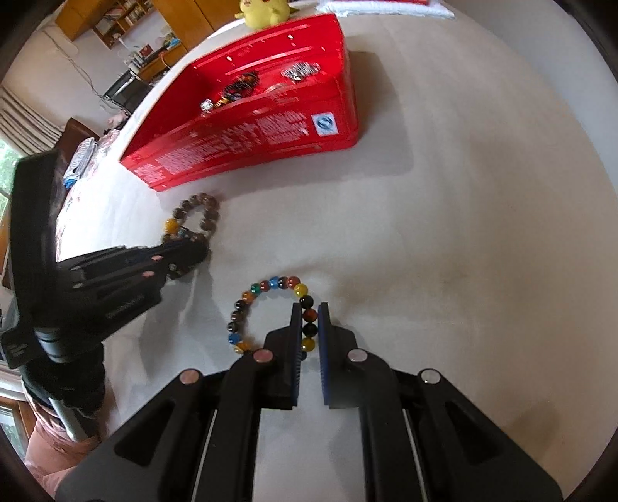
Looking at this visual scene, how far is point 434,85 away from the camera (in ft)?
0.60

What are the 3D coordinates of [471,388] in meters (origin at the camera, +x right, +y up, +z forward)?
(0.096, -0.080, 0.100)

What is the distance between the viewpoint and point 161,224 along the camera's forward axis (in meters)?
0.22

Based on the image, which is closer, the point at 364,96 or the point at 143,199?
the point at 364,96

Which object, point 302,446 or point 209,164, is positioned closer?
point 302,446

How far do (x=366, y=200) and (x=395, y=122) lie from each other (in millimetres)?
89

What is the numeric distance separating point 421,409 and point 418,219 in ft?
0.39

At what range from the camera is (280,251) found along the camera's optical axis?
0.539 feet

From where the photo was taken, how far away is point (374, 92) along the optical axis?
19.8cm

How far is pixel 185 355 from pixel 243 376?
0.13 m

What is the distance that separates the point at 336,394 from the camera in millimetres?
64

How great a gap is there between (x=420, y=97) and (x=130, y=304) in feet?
0.95

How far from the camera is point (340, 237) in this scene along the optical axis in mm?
155

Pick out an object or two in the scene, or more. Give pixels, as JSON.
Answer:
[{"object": "glass bracelet", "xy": [270, 313]}]

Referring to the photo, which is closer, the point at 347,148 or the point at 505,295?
the point at 505,295

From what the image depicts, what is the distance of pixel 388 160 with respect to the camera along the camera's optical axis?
0.17m

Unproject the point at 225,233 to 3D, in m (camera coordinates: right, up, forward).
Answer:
(-0.068, 0.017, 0.184)

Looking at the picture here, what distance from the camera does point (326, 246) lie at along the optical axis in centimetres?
15.6
